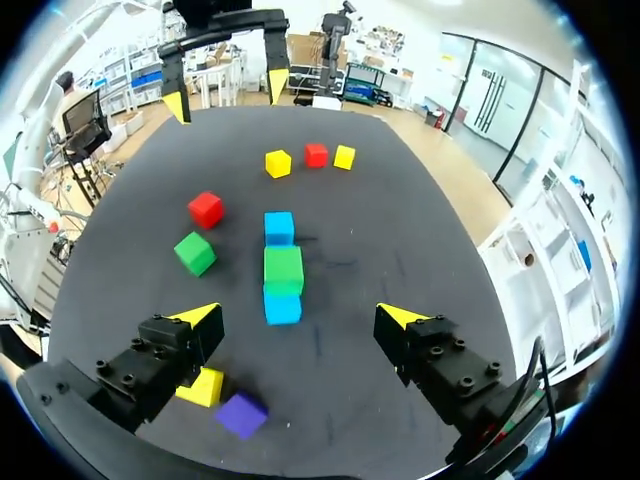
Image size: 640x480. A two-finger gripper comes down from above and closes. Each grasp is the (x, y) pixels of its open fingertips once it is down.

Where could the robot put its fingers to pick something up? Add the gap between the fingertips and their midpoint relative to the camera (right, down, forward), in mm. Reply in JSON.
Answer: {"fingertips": [[184, 208], [220, 235]], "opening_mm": 76, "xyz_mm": [-132, -15, 242]}

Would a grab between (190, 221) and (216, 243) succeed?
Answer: No

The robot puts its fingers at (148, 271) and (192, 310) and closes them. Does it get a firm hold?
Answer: No

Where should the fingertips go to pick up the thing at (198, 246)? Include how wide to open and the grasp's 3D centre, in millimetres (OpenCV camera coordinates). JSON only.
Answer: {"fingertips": [[165, 268], [233, 247]], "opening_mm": 85, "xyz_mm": [-119, 28, 209]}

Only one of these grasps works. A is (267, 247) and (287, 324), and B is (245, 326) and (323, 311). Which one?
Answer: A

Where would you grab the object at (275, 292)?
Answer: [[253, 283], [311, 280]]

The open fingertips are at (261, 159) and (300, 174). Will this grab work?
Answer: Yes

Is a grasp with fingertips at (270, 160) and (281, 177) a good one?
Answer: Yes

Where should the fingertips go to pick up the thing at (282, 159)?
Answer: [[263, 171], [292, 164]]

